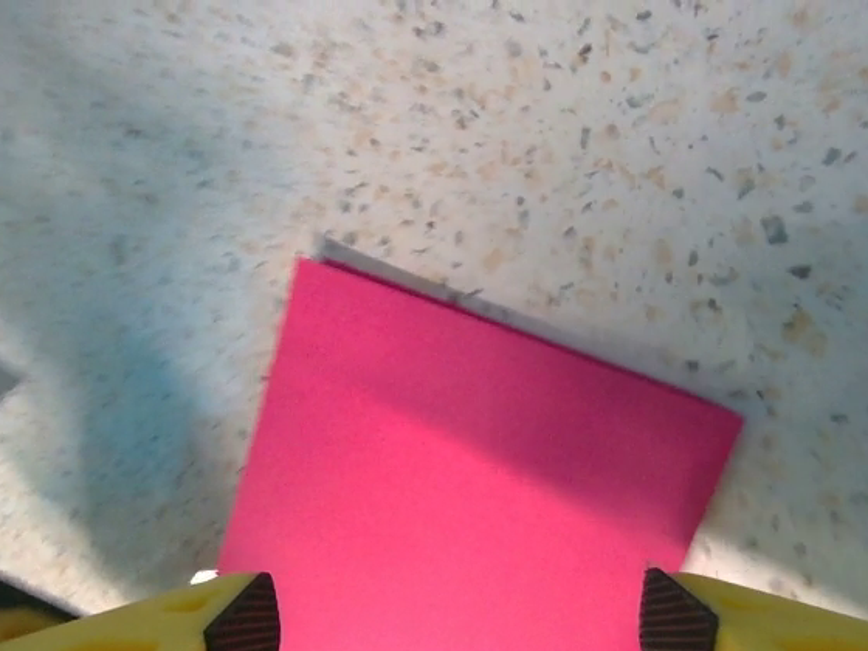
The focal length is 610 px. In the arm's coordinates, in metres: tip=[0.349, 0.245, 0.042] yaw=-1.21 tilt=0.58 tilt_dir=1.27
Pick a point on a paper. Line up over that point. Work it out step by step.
Paper: at (465, 496)
Going straight down, the gripper lands at: (533, 535)
Gap right in the picture ~ -0.015 m
Gap up in the picture ~ 0.007 m
Picture right, in the arm's axes = (cos(yaw), sin(yaw)) = (cos(-1.21), sin(-1.21)) = (0.353, -0.936)
Picture up, in the arm's axes = (-sin(yaw), cos(yaw)) = (0.936, 0.353)
Move = gap right * picture right + gap up * picture up = -0.015 * (0.353, -0.936) + 0.007 * (0.936, 0.353) = (0.001, 0.017) m
New position = tip + move = (0.349, 0.245) + (0.001, 0.017) = (0.350, 0.262) m
Length of the move = sqrt(0.001**2 + 0.017**2) = 0.017 m
Lined up before the move (within 0.02 m)? 0.017 < 0.02, so yes
